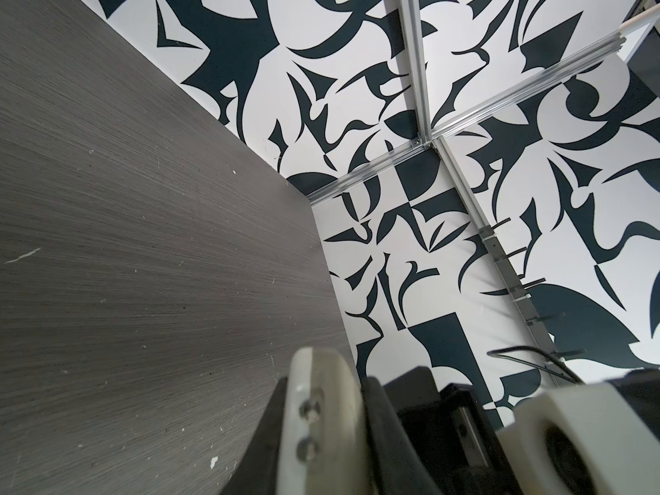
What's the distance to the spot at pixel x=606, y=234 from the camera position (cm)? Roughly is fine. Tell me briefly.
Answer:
Approximately 67 cm.
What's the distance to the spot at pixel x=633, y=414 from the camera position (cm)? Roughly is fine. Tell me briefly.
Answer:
Approximately 8 cm.
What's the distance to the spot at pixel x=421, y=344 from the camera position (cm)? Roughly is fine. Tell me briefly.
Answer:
Approximately 77 cm.
